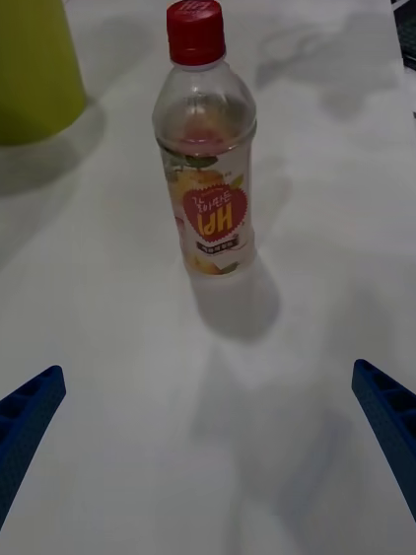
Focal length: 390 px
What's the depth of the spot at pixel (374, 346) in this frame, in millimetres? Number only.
303

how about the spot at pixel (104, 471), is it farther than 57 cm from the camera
no

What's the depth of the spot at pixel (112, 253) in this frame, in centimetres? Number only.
37.8

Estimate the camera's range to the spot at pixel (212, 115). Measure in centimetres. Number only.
22.2

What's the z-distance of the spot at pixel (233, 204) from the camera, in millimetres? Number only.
276

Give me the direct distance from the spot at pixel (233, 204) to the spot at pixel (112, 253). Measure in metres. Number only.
0.153

